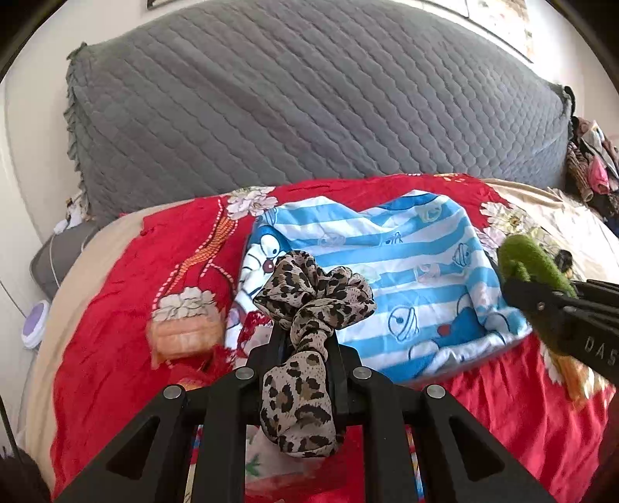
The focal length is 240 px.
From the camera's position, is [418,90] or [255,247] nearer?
[255,247]

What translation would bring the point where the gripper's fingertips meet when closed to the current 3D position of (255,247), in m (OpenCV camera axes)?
(-0.059, -0.055, 0.147)

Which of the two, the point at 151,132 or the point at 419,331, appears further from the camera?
the point at 151,132

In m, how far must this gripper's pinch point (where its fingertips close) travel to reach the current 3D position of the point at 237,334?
0.09

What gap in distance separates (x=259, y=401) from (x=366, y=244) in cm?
26.8

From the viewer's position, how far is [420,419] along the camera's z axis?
0.06 metres

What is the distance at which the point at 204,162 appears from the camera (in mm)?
498

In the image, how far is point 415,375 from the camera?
6.24 inches

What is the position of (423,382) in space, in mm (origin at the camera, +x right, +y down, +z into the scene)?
(97, 98, 164)

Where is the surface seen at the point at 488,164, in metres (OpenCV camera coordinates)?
(0.619, -0.340, 0.581)

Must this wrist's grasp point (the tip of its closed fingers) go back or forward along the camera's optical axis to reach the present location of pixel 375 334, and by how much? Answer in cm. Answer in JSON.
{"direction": "forward", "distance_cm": 9.0}

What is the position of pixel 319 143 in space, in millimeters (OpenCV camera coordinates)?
(33, -288, 518)

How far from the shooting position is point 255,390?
0.250 ft

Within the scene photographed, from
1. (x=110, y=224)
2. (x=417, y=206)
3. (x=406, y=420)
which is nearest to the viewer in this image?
(x=406, y=420)

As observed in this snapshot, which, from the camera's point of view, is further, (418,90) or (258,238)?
(418,90)

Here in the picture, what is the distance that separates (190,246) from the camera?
1.129 feet

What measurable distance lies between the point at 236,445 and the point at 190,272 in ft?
0.96

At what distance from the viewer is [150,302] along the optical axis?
25.3 cm

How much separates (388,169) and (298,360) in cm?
61.0

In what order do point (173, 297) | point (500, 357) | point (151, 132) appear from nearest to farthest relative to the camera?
point (500, 357), point (173, 297), point (151, 132)

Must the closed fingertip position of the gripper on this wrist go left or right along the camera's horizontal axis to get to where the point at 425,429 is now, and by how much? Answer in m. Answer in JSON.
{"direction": "right", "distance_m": 0.037}

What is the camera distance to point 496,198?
0.39m

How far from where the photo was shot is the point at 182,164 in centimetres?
48.9

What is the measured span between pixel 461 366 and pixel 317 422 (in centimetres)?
16.7

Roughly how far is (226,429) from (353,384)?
0.145ft

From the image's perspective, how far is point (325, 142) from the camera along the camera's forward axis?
0.52 metres

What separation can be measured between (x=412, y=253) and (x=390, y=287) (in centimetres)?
7.6
